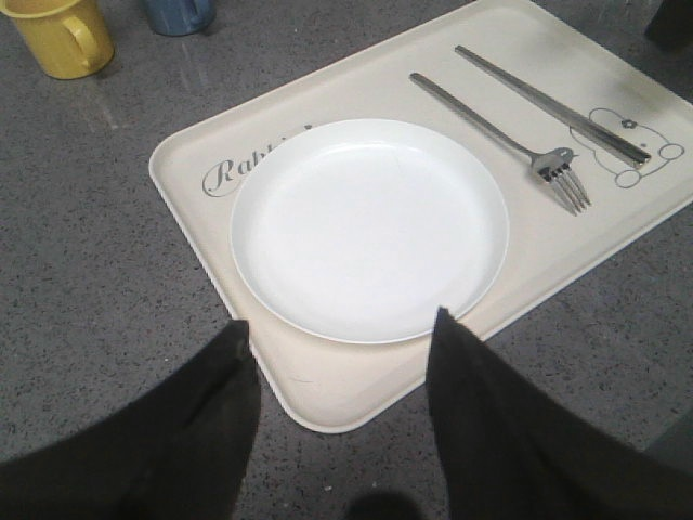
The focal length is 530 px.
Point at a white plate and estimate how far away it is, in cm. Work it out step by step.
Location: (369, 224)
Endpoints: (230, 231), (508, 231)
Size in the image = 508 - 230 = 278 px
Physical size ~ 18.2 cm
Distance from the camera = focal length * physical size / size in the image = 530 * 18.2 / 278 = 34.7 cm
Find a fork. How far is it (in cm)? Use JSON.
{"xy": [552, 165], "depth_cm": 38.1}
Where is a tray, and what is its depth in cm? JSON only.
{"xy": [332, 385], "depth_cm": 30.7}
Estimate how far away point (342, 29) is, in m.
0.510
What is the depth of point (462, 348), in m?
0.103
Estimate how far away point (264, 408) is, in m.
0.303
